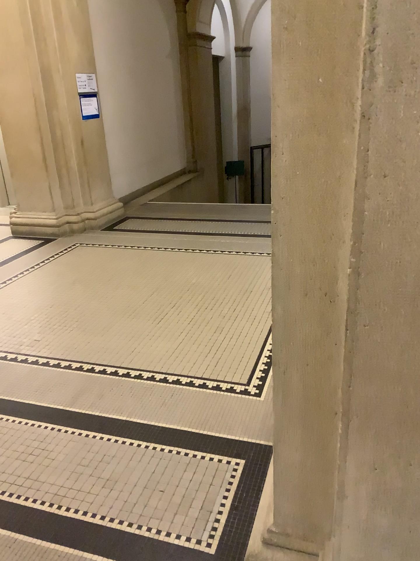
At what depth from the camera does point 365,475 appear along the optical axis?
109 cm

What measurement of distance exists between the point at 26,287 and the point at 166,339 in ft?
5.74

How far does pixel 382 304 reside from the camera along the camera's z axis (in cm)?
92

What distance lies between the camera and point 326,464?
131cm

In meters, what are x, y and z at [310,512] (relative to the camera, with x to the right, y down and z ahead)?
(0.31, 0.72, 1.41)

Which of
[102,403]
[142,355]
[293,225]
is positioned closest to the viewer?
[293,225]

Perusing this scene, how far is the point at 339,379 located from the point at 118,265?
3.75 metres

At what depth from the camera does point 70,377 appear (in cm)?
279

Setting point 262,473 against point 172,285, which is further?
point 172,285

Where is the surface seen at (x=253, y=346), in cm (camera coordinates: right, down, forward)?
(29, 46, 300)

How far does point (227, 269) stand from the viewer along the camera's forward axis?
4.32 m

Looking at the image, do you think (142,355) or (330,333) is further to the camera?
(142,355)

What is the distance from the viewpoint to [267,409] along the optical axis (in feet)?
7.71

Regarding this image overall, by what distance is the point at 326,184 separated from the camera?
3.44ft

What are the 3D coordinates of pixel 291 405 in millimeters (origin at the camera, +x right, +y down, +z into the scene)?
(227, 362, 1290)

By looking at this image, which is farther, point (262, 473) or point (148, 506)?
point (262, 473)

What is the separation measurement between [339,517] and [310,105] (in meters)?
0.98

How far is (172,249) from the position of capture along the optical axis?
4938mm

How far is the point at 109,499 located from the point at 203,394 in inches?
31.2

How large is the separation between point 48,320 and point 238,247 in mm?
2133

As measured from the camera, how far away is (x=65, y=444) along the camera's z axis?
87.8 inches

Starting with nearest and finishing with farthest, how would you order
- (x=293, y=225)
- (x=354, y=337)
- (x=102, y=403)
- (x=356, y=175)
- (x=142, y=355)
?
(x=356, y=175) → (x=354, y=337) → (x=293, y=225) → (x=102, y=403) → (x=142, y=355)

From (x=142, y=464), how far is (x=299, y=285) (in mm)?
1347
